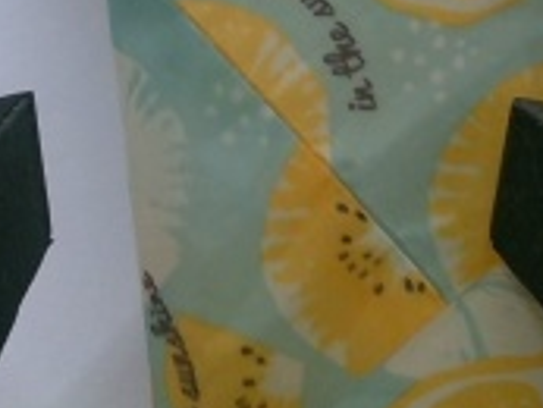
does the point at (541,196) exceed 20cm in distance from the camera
No.
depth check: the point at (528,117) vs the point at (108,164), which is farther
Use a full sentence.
Of the point at (528,117) and the point at (108,164), the one farther from the camera is the point at (108,164).
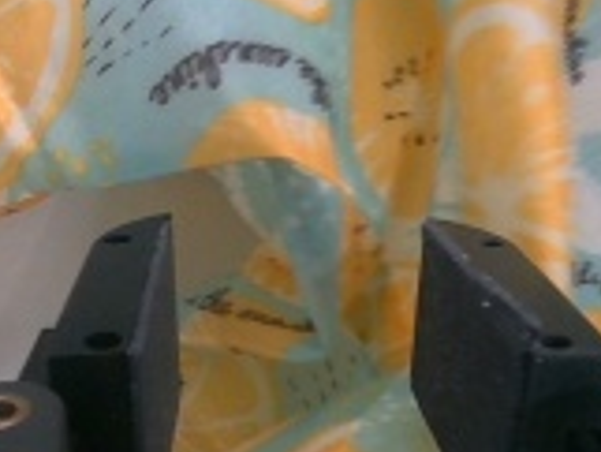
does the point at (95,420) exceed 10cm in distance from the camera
No.
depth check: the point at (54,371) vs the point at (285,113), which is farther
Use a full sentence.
Of the point at (54,371) and the point at (285,113), the one farther from the camera is the point at (285,113).
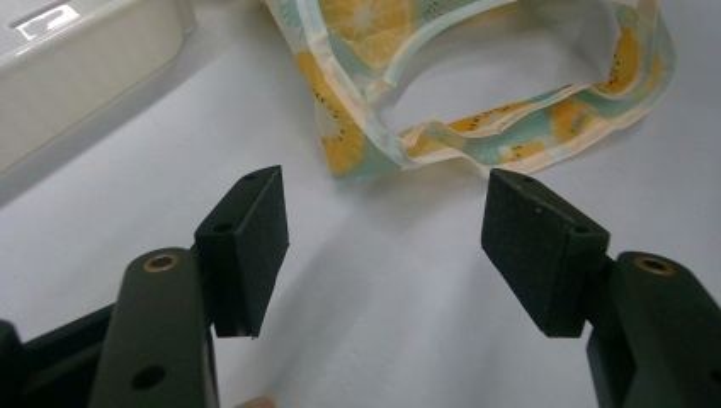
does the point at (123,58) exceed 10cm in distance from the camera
Yes.
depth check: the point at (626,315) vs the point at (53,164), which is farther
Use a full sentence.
Of the point at (626,315) and the point at (53,164), the one farther from the camera is the point at (53,164).
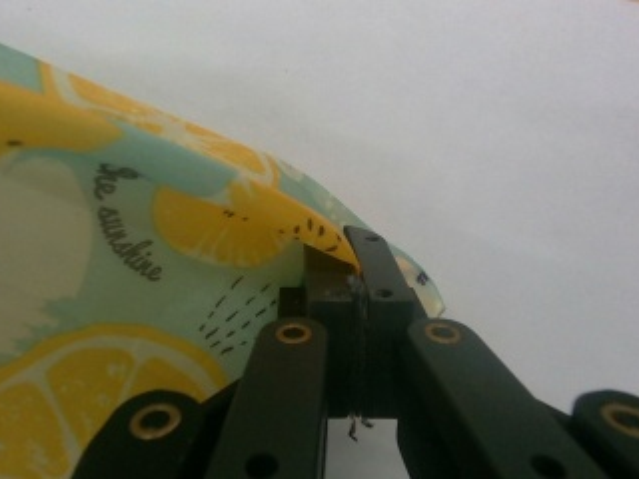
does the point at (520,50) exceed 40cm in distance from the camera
No.
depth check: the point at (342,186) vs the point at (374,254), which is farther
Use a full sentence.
Of the point at (342,186) and the point at (374,254), the one farther from the camera is the point at (342,186).
